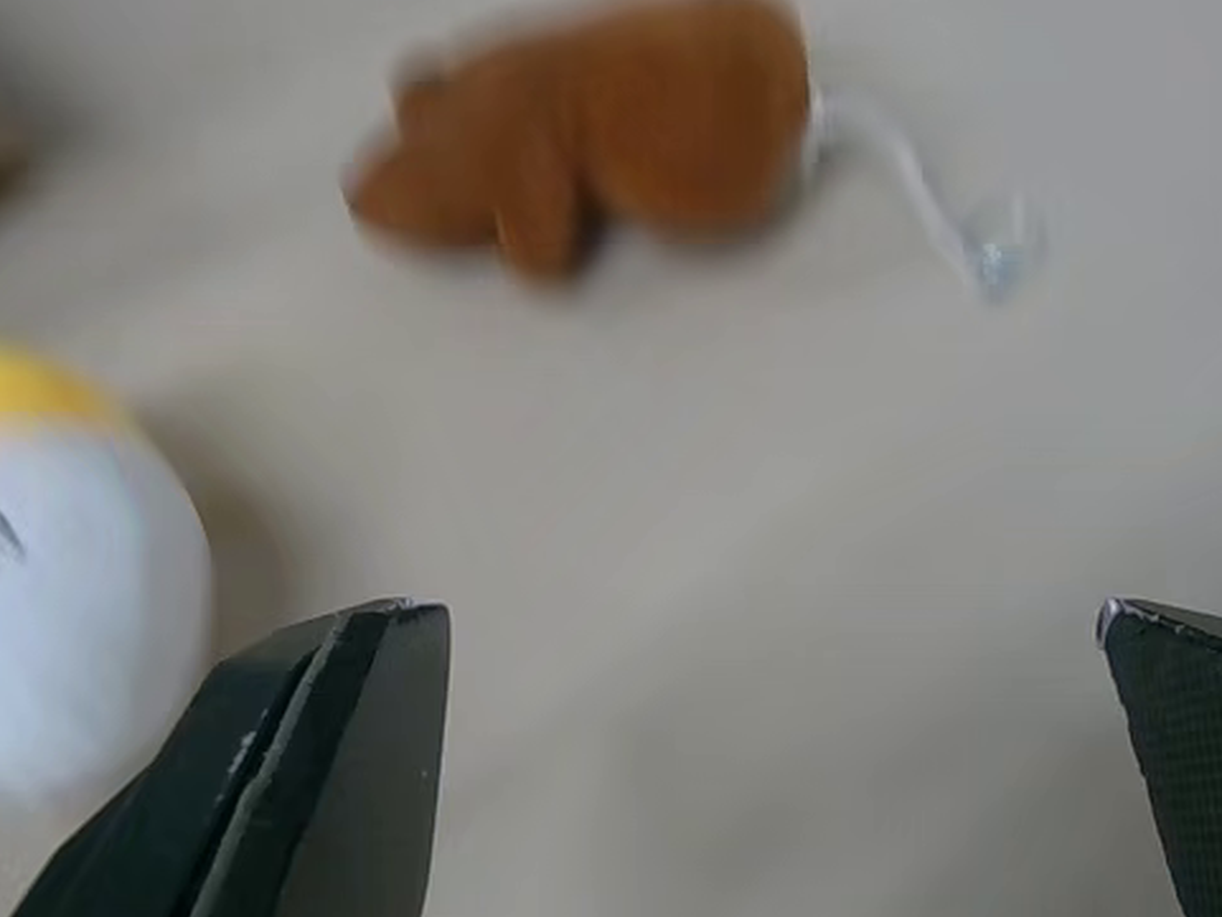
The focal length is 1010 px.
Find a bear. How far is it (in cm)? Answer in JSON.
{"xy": [593, 123], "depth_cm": 22.1}
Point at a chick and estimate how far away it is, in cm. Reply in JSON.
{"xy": [3, 570], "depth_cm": 15.0}
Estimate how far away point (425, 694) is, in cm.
9.0
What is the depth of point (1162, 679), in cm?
9.2
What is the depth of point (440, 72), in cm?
23.9
